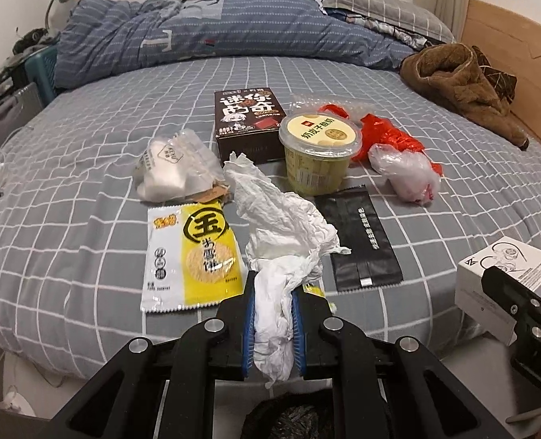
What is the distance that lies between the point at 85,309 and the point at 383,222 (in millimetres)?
298

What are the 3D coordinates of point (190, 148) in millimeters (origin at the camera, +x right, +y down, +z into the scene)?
(-97, -86, 279)

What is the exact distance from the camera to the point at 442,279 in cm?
19.0

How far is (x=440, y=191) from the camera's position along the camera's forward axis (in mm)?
278

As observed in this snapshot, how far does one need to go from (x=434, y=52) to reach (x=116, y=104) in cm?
93.3

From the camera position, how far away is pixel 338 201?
0.248 m

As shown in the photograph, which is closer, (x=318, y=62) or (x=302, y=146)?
(x=302, y=146)

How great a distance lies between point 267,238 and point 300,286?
0.094 feet

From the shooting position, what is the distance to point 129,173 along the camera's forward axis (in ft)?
0.904

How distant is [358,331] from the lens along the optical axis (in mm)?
69

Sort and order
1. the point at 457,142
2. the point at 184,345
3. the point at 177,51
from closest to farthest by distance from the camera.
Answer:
1. the point at 184,345
2. the point at 457,142
3. the point at 177,51

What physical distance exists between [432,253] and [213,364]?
231 millimetres

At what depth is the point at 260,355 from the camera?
0.288 feet

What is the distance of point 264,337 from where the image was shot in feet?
0.295

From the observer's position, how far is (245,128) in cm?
27.0

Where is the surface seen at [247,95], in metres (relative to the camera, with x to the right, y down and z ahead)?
(-0.035, -0.187, 0.336)

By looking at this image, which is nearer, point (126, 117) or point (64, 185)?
point (64, 185)

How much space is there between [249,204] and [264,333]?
0.059 meters

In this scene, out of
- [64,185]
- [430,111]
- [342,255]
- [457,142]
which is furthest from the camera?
[430,111]

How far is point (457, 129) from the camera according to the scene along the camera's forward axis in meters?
0.429

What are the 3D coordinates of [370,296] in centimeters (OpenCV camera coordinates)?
(8.2, 6.3, 18.2)

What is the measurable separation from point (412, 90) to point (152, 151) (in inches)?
30.74

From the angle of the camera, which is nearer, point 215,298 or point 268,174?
point 215,298
